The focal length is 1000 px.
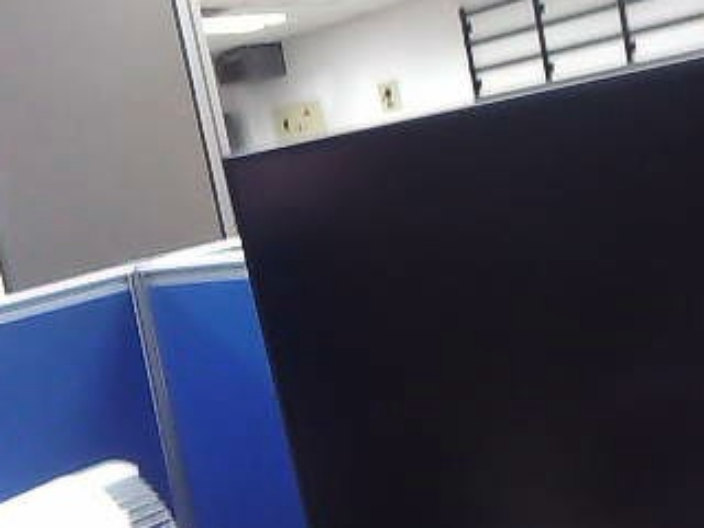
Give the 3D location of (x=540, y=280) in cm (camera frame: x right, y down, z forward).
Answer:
(10.4, 0.9, 55.2)

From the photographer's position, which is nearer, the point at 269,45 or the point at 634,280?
the point at 634,280

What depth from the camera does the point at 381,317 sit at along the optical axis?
0.639 meters

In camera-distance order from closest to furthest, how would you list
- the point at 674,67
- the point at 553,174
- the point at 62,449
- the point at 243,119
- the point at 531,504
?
the point at 674,67
the point at 553,174
the point at 531,504
the point at 62,449
the point at 243,119

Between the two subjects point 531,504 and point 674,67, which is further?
point 531,504

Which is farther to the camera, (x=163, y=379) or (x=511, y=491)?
(x=163, y=379)

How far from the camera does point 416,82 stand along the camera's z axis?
5251 mm

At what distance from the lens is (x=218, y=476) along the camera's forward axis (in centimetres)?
104.7

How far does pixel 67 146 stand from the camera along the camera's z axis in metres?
1.553

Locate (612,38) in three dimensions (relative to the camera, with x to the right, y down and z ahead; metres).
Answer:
(1.376, -1.190, 5.199)

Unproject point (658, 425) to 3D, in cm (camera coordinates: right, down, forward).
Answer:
(16.1, 8.5, 52.6)

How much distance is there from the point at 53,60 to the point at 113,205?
0.788ft

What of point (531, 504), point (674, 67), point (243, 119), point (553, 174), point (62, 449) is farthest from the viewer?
point (243, 119)

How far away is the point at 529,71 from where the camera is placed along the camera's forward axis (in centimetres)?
519.5

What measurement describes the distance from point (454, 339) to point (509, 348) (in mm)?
38

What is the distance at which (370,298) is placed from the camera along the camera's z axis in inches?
25.23

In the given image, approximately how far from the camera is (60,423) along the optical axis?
1019 mm

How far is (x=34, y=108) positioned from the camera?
60.53 inches

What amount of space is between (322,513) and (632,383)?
0.924 ft

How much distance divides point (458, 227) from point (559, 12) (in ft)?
16.345

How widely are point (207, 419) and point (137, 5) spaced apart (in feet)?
2.716

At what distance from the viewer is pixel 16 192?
5.007 feet

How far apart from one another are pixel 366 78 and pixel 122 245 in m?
3.825
